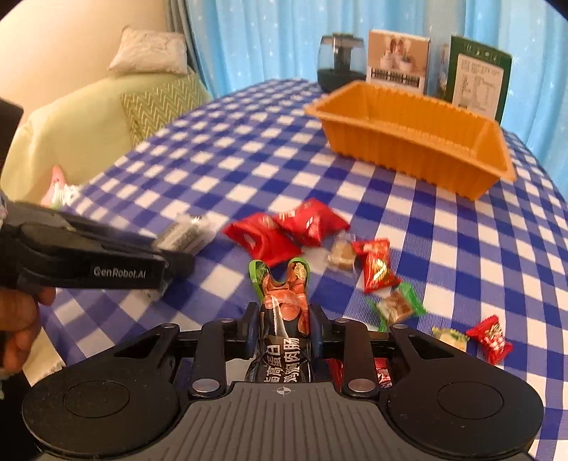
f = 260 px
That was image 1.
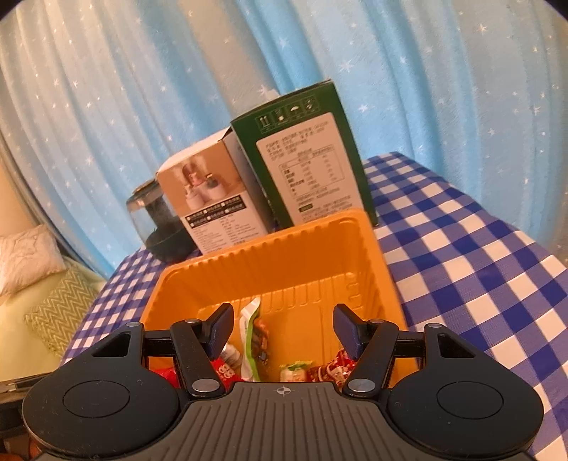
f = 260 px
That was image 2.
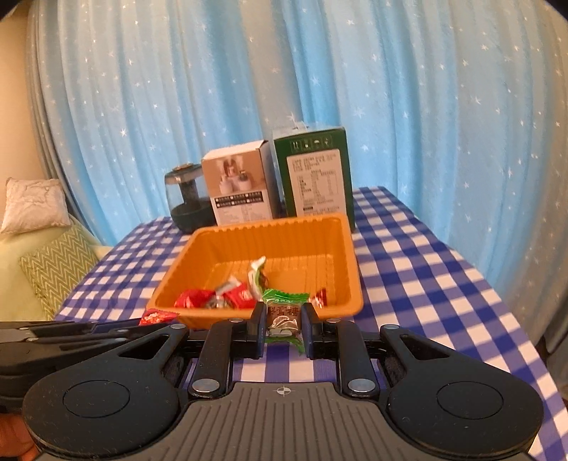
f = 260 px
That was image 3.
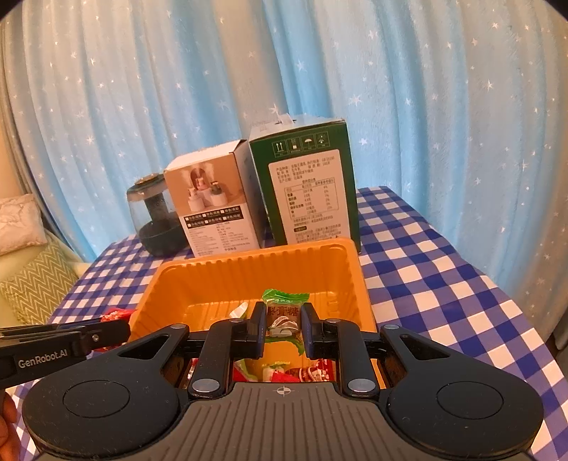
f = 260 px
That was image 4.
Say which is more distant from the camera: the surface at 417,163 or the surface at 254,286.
surface at 417,163

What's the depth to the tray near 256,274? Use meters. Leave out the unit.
0.341

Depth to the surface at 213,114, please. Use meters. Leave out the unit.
0.685

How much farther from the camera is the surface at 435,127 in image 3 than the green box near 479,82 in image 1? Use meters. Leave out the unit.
0.305

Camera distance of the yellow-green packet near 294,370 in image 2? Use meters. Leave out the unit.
0.217

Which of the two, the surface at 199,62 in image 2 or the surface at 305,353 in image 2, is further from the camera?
surface at 199,62 in image 2

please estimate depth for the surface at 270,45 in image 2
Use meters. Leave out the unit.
0.503

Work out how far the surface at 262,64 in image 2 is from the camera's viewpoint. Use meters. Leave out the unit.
0.463

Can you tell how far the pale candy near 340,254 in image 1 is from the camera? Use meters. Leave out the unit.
0.209

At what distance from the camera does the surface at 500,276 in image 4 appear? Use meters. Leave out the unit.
0.675

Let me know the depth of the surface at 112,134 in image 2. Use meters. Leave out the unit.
0.683

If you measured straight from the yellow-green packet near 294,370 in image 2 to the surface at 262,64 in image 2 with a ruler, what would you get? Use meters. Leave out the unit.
0.553

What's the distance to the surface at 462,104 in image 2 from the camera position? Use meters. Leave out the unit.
0.448

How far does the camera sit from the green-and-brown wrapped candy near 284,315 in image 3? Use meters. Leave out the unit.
0.132

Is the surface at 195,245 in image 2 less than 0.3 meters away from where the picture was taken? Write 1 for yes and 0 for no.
0

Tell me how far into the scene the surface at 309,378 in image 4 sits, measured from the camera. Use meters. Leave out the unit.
0.229

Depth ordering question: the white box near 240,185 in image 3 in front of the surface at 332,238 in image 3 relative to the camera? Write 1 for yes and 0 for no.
0

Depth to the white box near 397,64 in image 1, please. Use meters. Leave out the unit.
0.427

